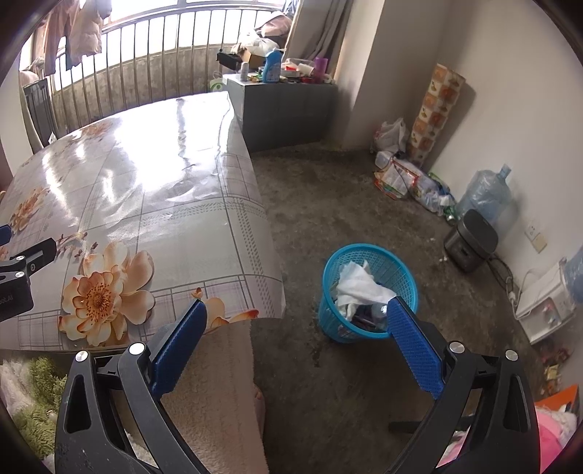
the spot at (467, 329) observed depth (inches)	25.4
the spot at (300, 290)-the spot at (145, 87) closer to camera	spot at (300, 290)
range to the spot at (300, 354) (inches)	20.8
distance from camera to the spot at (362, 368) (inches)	20.7
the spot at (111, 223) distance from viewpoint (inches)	5.6
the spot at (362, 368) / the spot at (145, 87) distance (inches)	102.1
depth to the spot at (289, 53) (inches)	39.9
